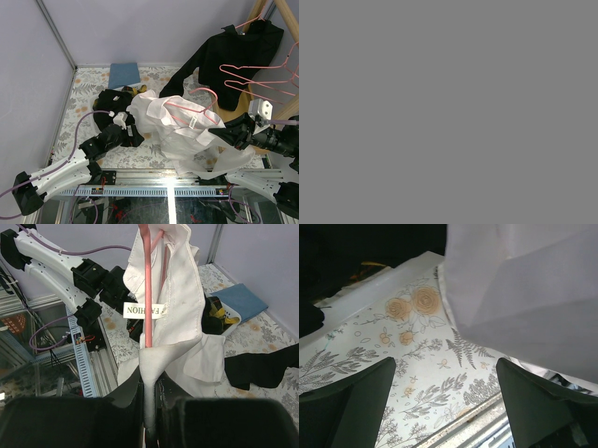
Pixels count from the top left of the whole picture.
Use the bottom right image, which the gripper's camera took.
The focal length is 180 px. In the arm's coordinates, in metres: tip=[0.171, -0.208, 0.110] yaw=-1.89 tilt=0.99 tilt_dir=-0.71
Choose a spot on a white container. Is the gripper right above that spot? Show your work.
White container: pixel (369, 290)
Going straight down, the gripper lands at: (407, 353)
Gap right in the image ≈ -0.047 m
Gap up in the image ≈ 0.076 m
Image right, in the arm's axes = (cos(yaw), sin(yaw)) = (cos(-1.89), sin(-1.89)) = (-0.314, -0.949)
Image up, in the arm's axes = (-sin(yaw), cos(yaw)) = (0.949, -0.314)
Move = gap right · image right + gap up · image up = -0.047 · (-0.314, -0.949) + 0.076 · (0.949, -0.314) = (0.087, 0.021) m
New position = tip + move = (0.171, -0.208) + (0.087, 0.021) = (0.258, -0.187) m
Length of the move = √(0.087² + 0.021²) = 0.089 m
Lined up (within 0.02 m)? 0.089 ≥ 0.02, so no
